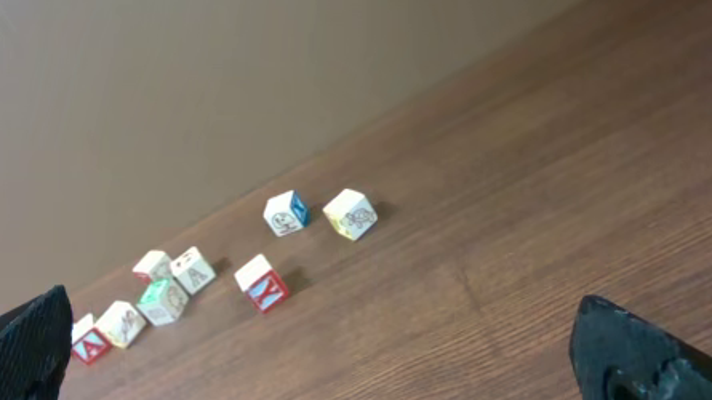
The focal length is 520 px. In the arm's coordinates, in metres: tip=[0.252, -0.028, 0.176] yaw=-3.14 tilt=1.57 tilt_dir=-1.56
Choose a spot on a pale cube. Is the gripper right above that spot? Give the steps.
Pale cube: pixel (285, 213)
Going straight down, the gripper lands: below the image
Error right in the image ≈ -0.137 m
Error up in the image ≈ 0.356 m
Image right, in the arm's axes = (cos(yaw), sin(yaw)) = (cos(-3.14), sin(-3.14)) = (-1.000, -0.002)
Image up, in the arm's axes = (-sin(yaw), cos(yaw)) = (0.002, -1.000)
Move = error right * image right + error up * image up = -0.137 * (-1.000, -0.002) + 0.356 * (0.002, -1.000) = (0.138, -0.356) m
New position = tip + move = (0.252, -0.028) + (0.138, -0.356) = (0.390, -0.384) m
Distance to move = sqrt(0.138^2 + (-0.356)^2) = 0.382 m
Lined up (within 0.02 m)? 0.382 >= 0.02, so no
